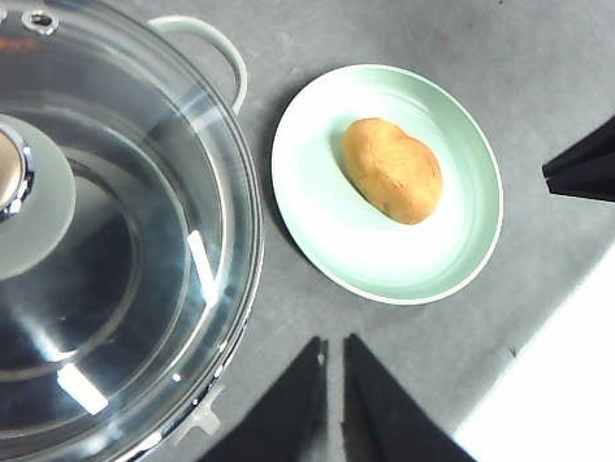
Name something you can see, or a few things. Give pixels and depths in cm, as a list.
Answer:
- orange-brown potato (392, 169): 44.4 cm
- green plate (315, 219): 46.7 cm

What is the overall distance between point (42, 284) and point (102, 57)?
0.14 meters

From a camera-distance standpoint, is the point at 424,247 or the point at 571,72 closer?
the point at 424,247

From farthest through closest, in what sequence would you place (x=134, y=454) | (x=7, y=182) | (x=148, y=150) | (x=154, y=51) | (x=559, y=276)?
(x=559, y=276)
(x=148, y=150)
(x=154, y=51)
(x=134, y=454)
(x=7, y=182)

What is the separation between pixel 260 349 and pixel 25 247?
0.22 meters

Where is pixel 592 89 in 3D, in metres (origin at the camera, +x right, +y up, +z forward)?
(0.296, 0.148, 0.597)

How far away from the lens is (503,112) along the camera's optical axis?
556 millimetres

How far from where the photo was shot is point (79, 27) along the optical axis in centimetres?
30.7

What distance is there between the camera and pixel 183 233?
1.277 feet

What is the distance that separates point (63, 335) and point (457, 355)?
28.7cm

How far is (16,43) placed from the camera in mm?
310

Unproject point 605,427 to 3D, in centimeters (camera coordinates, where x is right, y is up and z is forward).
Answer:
(24.8, -16.4, 48.7)

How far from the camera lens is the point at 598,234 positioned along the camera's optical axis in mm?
545

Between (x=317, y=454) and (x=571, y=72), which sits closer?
(x=317, y=454)

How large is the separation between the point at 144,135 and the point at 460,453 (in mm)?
324

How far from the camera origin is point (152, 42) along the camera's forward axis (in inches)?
12.39

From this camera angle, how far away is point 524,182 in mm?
539

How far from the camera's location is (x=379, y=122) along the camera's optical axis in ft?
1.51
